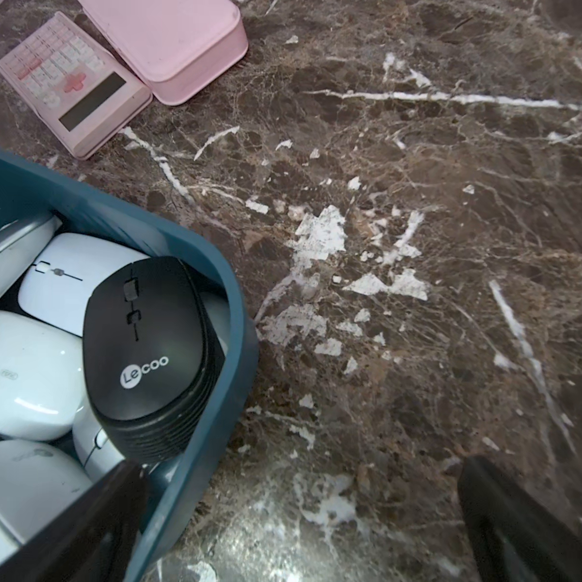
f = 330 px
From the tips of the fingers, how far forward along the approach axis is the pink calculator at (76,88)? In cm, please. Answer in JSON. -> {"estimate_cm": 25.2}
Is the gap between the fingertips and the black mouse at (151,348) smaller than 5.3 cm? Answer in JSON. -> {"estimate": false}
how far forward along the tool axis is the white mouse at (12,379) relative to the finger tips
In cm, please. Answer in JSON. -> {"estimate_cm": 7.8}
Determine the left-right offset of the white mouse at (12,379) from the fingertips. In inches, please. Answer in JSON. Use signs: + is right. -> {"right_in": -6.3}
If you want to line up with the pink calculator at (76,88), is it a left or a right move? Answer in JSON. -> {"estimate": "left"}
